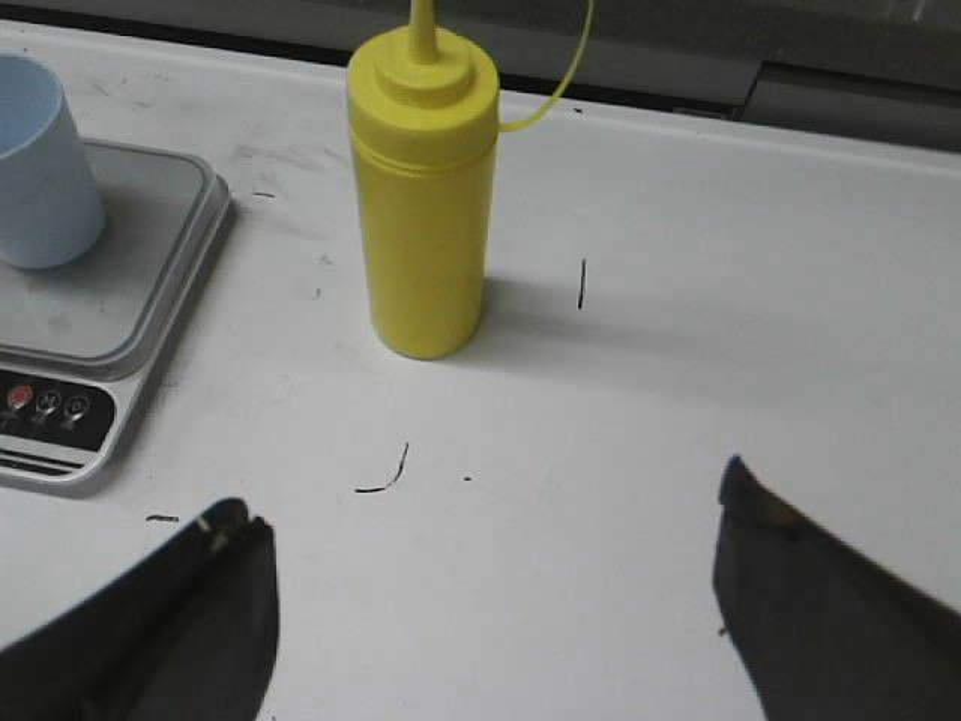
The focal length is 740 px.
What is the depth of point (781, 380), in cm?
42.1
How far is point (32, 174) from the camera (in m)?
0.329
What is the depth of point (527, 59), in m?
0.525
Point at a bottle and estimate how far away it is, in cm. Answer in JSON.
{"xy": [422, 86], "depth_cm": 27.6}
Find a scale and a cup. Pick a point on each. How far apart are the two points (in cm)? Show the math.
Scale: at (87, 323), depth: about 37.1 cm
Cup: at (51, 206), depth: about 35.1 cm
Gap across the image: about 5.5 cm
Depth gap = 37.1 - 35.1 = 2.0 cm
Distance = sqrt(gap across the image^2 + depth gap^2) = sqrt(5.5^2 + 2.0^2) = 5.9 cm
